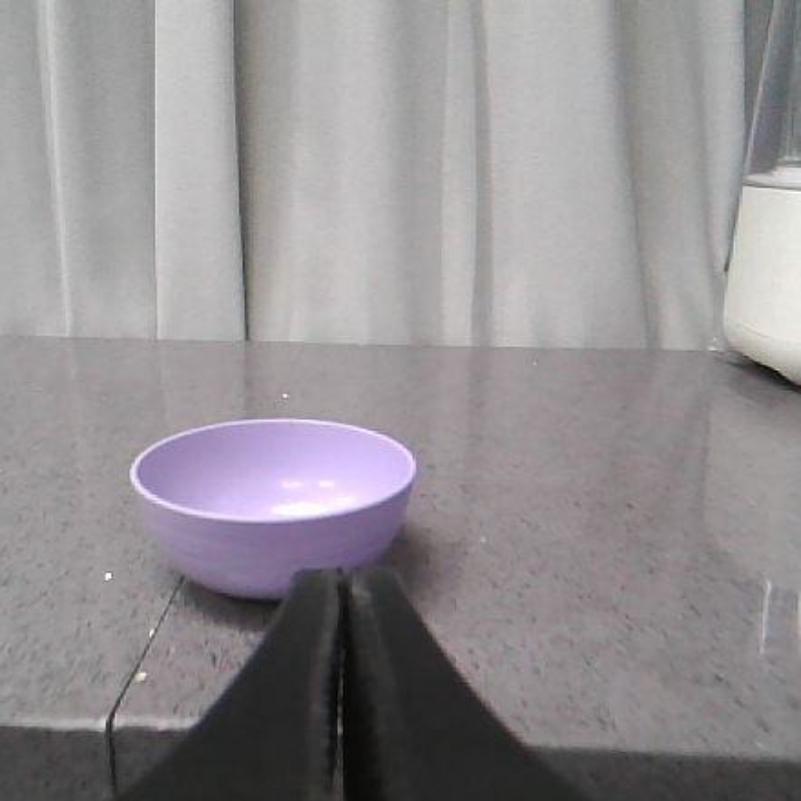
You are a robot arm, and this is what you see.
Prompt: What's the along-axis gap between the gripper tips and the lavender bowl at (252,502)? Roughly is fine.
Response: 32 centimetres or so.

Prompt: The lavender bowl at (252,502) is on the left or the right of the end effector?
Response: It's left for the lavender bowl at (252,502).

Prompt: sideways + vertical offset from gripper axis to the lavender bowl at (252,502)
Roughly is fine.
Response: It's 5 centimetres left and 15 centimetres down.

